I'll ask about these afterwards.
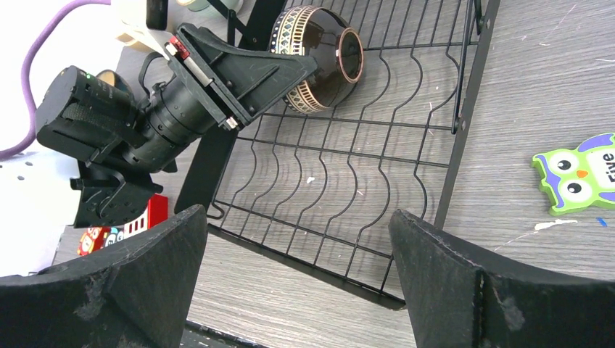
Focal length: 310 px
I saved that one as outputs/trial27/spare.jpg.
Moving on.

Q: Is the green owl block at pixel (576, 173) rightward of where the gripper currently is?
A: yes
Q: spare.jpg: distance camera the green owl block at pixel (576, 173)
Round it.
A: That's 0.23 metres.
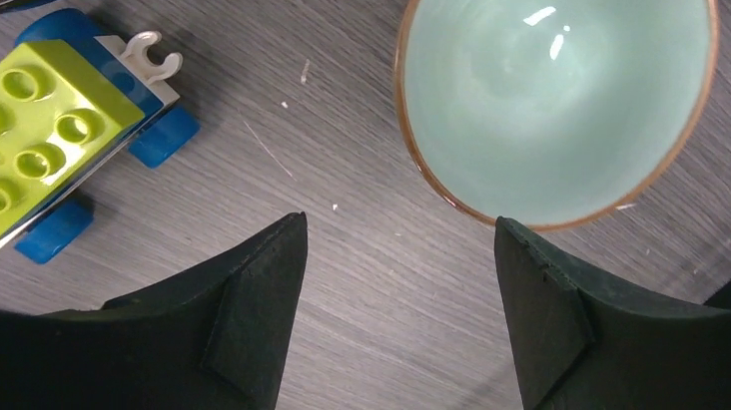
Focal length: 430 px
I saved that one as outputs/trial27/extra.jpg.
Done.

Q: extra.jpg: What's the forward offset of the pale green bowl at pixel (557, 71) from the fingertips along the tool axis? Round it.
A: Looks like 0.07 metres.
